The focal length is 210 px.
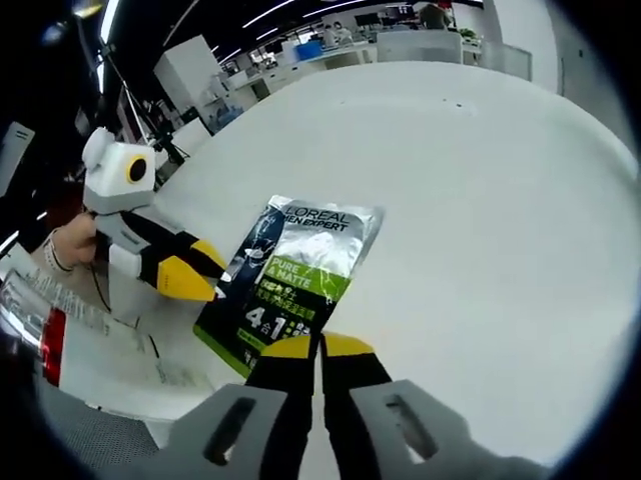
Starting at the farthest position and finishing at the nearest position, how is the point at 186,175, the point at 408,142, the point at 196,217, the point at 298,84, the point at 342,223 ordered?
the point at 298,84, the point at 186,175, the point at 196,217, the point at 408,142, the point at 342,223

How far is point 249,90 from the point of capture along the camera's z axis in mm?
2844

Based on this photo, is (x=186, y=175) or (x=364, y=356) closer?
(x=364, y=356)

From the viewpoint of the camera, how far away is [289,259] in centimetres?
16.4

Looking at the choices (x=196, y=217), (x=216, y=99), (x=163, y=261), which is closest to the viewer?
(x=163, y=261)

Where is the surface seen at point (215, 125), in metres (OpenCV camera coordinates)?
(-1.900, -2.098, 3.146)

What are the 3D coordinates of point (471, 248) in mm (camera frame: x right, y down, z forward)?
(105, 7, 119)

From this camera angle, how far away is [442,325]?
0.100 m

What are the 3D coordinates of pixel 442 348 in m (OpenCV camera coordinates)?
(0.069, 0.061, 0.092)

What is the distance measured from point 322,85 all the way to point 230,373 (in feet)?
2.342

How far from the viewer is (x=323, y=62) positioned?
2.002 meters

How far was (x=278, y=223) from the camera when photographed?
7.62 inches

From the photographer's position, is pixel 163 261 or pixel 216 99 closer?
pixel 163 261

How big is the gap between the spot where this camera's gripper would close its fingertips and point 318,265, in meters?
0.045

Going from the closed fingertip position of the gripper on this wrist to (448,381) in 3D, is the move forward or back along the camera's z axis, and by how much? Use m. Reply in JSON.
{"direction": "back", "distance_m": 0.049}

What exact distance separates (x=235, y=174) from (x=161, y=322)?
24.0cm

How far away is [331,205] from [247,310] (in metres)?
0.114

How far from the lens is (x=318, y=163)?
0.239 meters

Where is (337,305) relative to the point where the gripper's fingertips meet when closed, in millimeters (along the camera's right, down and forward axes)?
(0, -13, 3)

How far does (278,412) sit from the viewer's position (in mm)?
44

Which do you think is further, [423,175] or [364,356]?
[423,175]

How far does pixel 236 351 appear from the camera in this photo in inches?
5.13

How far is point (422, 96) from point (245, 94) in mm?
3662

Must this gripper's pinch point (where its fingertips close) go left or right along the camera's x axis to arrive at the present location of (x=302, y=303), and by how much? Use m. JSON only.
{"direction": "left", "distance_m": 0.022}

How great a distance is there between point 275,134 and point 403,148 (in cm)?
24.7

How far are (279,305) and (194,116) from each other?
4.606m

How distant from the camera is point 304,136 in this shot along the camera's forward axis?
302 mm
